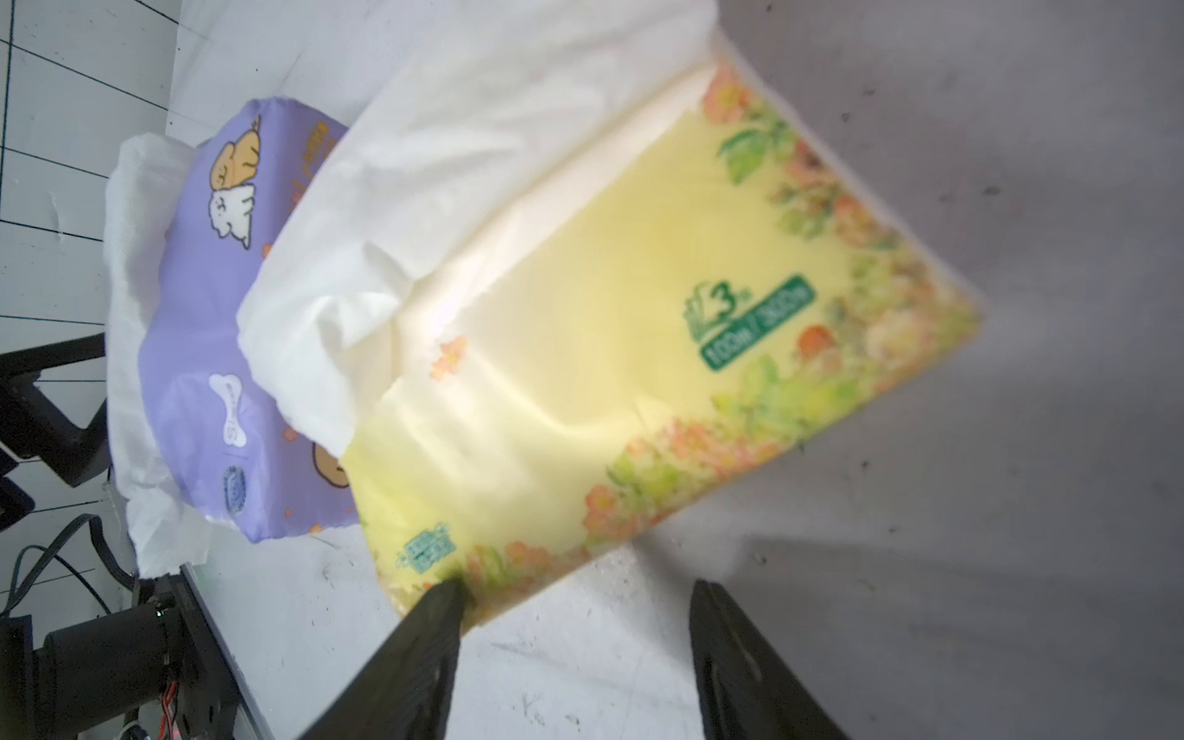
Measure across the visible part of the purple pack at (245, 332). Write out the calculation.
True span ≈ 12.9 cm
Edge pixels: (239, 112), (251, 541)
Span in the image = √((251 − 239)² + (541 − 112)²) = 429 px
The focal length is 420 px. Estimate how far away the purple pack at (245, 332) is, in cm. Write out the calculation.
Distance = focal length × true span ÷ span in the image = 420 × 12.9 ÷ 429 = 12.6 cm
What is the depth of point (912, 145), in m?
0.09
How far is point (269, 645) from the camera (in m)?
0.24
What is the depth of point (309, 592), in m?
0.22
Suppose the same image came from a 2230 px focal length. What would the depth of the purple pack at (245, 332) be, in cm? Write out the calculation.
Distance = focal length × true span ÷ span in the image = 2230 × 12.9 ÷ 429 = 67.1 cm
